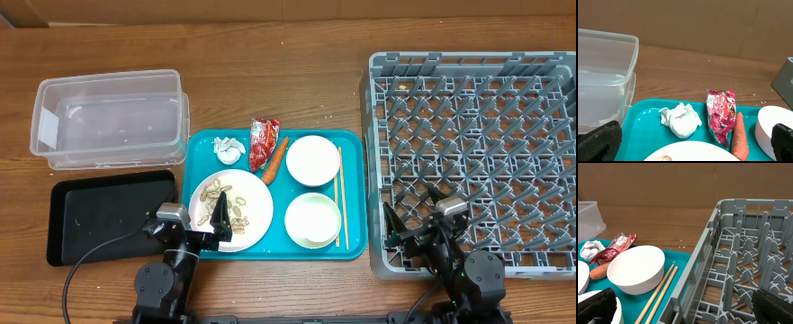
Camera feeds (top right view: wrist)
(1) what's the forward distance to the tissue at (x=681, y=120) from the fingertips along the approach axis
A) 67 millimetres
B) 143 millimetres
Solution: B
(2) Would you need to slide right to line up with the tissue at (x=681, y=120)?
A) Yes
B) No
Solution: B
